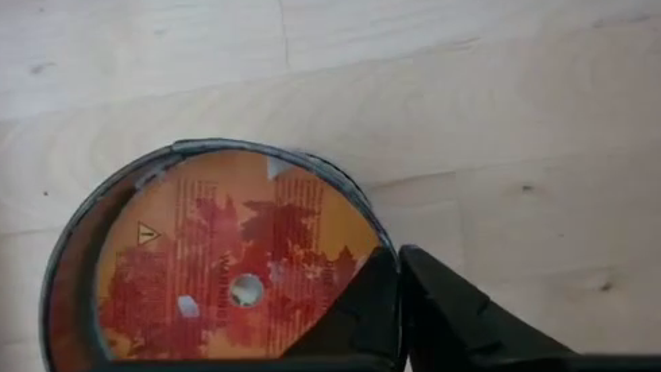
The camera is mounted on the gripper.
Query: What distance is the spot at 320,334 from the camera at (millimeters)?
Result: 63 millimeters
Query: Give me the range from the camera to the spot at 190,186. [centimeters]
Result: 9.6 centimeters
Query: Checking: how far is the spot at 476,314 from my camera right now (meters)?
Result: 0.068 meters
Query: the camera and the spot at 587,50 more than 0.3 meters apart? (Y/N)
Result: N
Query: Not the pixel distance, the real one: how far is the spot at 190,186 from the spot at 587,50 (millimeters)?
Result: 149 millimeters
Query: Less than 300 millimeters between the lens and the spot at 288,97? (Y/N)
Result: Y
